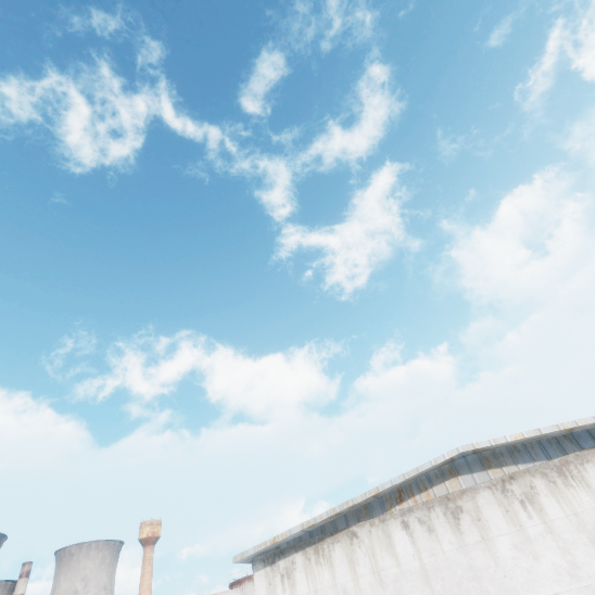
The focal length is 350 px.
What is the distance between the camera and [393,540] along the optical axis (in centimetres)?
1139

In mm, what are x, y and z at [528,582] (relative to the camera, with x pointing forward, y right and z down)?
(9652, 6130, 7520)

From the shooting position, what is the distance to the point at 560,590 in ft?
30.6

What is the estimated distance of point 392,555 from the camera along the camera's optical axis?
11.2m

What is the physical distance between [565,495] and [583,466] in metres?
1.02

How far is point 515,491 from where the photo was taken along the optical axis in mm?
10726

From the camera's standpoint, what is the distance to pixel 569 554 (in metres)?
9.59

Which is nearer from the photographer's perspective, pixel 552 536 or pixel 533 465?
pixel 552 536

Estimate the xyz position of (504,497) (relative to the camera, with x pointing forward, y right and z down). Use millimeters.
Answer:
(10753, 6204, 5956)

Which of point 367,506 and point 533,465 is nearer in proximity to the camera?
point 533,465

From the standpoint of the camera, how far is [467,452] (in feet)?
37.4

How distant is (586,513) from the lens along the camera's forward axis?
984cm

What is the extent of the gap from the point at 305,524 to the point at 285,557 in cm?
148

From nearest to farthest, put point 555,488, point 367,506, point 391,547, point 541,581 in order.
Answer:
point 541,581
point 555,488
point 391,547
point 367,506

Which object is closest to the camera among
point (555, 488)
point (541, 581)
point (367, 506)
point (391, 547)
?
point (541, 581)

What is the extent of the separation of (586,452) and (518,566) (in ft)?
12.4

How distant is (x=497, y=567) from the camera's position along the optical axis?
10.1 meters

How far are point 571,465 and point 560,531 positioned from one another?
5.92 feet

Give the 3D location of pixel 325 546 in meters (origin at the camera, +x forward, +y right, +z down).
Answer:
(12.10, 0.94, 8.28)

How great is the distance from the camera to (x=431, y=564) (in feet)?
35.1

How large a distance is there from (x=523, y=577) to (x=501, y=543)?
2.58ft

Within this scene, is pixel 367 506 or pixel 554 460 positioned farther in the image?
pixel 367 506

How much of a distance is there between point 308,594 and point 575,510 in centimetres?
832
